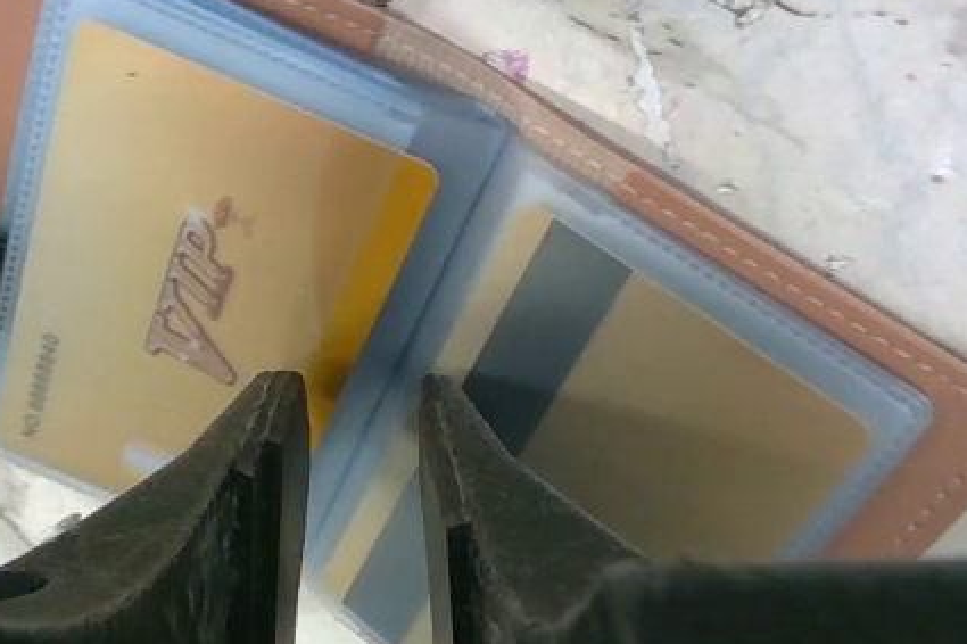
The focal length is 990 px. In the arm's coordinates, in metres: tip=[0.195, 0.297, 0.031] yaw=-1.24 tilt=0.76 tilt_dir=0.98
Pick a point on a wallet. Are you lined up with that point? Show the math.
Wallet: at (285, 192)
Where the gripper would land if it went straight down: (372, 388)
Offset right in the image: about -0.010 m
Offset up in the image: about 0.031 m
Image right, in the arm's axes = (cos(yaw), sin(yaw)) = (cos(-1.24), sin(-1.24)) = (0.325, -0.946)
Image up, in the arm's axes = (-sin(yaw), cos(yaw)) = (0.946, 0.325)
Move = offset right * image right + offset up * image up = -0.010 * (0.325, -0.946) + 0.031 * (0.946, 0.325) = (0.026, 0.020) m
Target = tip + move = (0.195, 0.297) + (0.026, 0.020) = (0.221, 0.317) m
Distance to move = sqrt(0.026^2 + 0.020^2) = 0.033 m
Lined up (within 0.02 m)? 0.033 >= 0.02, so no
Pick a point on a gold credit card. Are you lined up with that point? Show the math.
Gold credit card: at (224, 215)
Where the gripper would land if it went straight down: (372, 388)
Offset right in the image: about -0.019 m
Offset up in the image: about 0.028 m
Image right, in the arm's axes = (cos(yaw), sin(yaw)) = (cos(-1.24), sin(-1.24)) = (0.325, -0.946)
Image up, in the arm's axes = (-sin(yaw), cos(yaw)) = (0.946, 0.325)
Move = offset right * image right + offset up * image up = -0.019 * (0.325, -0.946) + 0.028 * (0.946, 0.325) = (0.020, 0.027) m
Target = tip + move = (0.195, 0.297) + (0.020, 0.027) = (0.215, 0.324) m
Distance to move = sqrt(0.020^2 + 0.027^2) = 0.034 m
Lined up (within 0.02 m)? 0.034 >= 0.02, so no
